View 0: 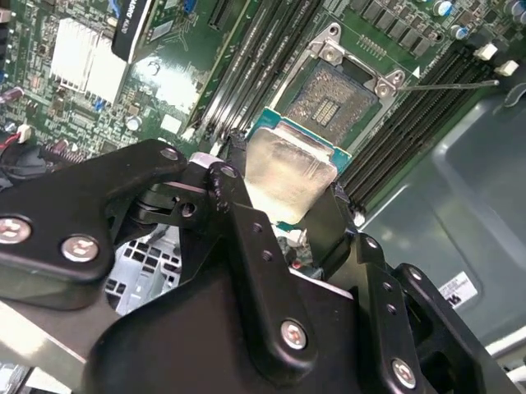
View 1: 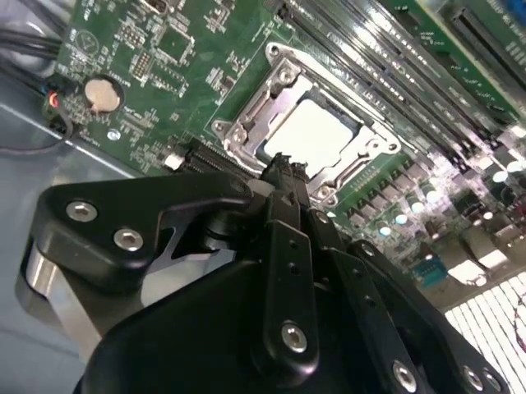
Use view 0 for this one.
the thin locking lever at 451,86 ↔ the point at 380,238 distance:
4.9 in
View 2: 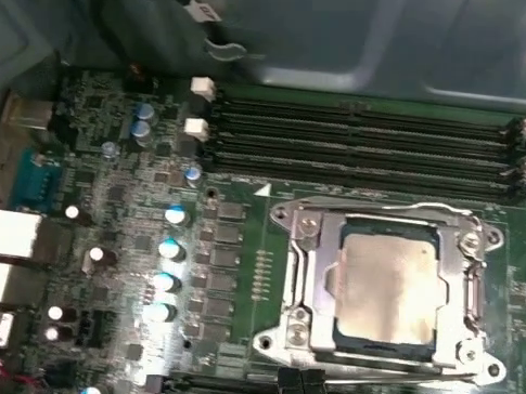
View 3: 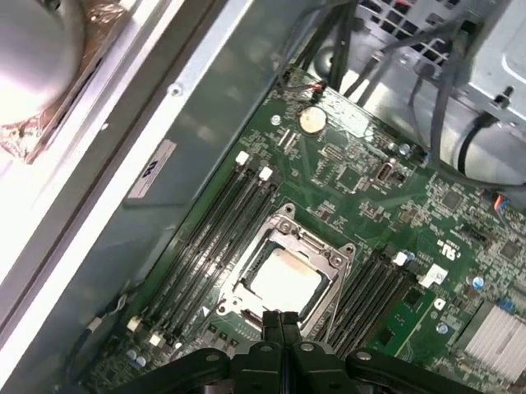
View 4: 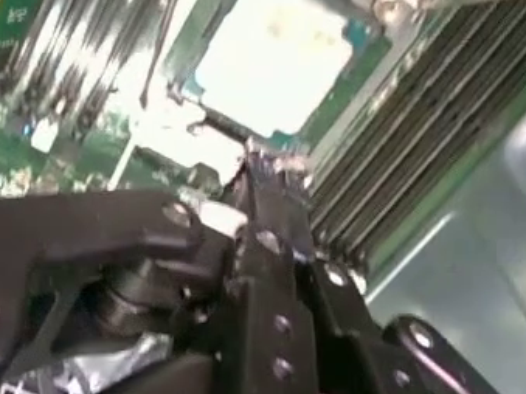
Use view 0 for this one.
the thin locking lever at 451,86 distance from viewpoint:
8.8 in
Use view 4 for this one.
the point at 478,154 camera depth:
9.5 in
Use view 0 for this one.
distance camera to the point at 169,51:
8.6 in
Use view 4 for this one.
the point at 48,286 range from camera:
3.4 in
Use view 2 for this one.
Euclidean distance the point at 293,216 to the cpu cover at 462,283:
3.0 in
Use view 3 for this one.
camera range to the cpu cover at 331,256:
9.7 in
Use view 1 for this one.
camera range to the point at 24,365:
4.6 in
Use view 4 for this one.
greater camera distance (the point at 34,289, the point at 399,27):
the point at 399,27
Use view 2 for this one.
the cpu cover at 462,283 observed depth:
6.9 in
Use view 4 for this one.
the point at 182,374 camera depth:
3.2 in
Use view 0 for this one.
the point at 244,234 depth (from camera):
3.2 in
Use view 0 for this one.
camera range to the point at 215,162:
4.6 in
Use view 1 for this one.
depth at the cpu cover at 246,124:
7.7 in
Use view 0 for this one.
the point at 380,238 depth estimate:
10.6 in
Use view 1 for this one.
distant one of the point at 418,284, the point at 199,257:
the point at 418,284
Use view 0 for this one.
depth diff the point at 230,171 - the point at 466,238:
-3.3 in
